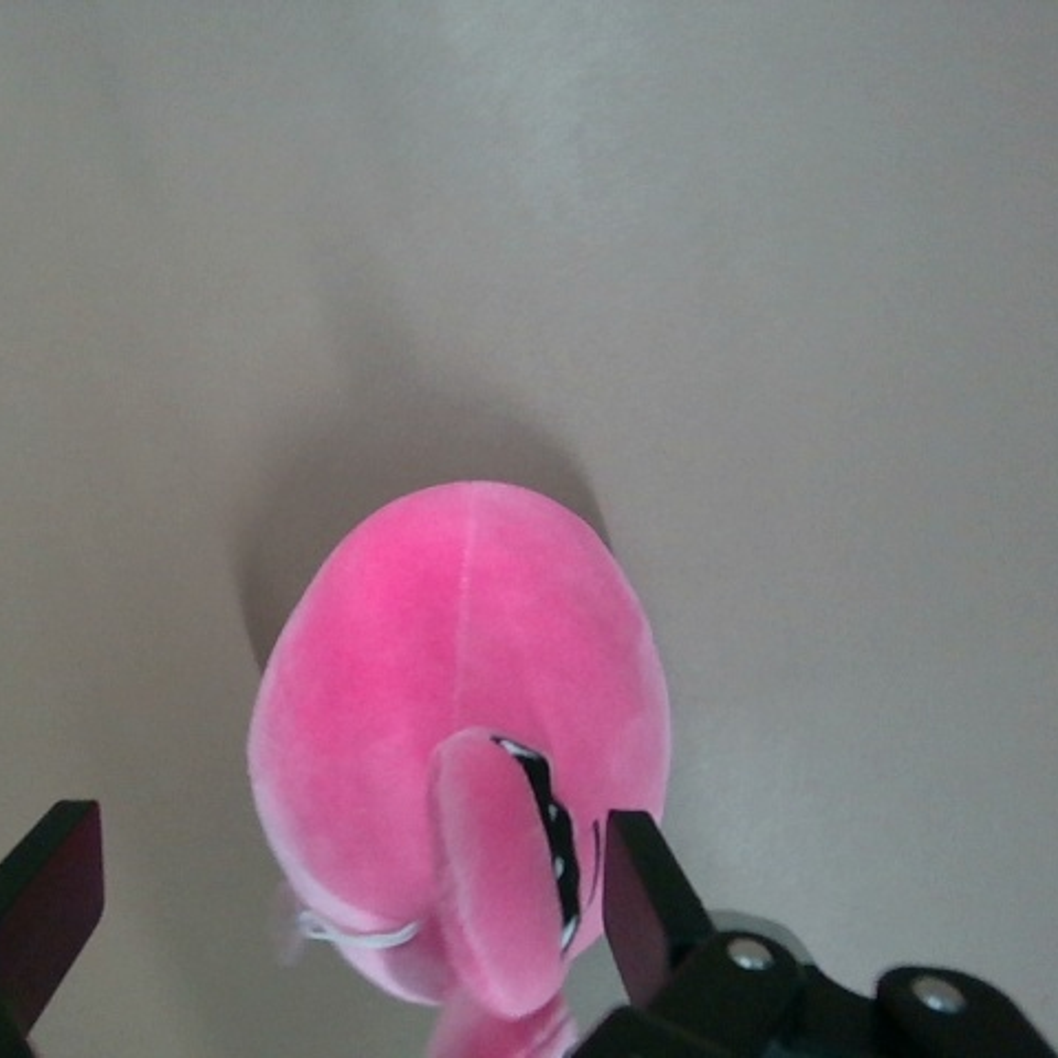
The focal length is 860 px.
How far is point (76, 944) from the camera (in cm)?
14.1
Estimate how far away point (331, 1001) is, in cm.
42.0
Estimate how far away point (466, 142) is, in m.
0.312
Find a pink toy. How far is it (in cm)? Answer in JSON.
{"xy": [461, 704], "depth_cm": 23.0}
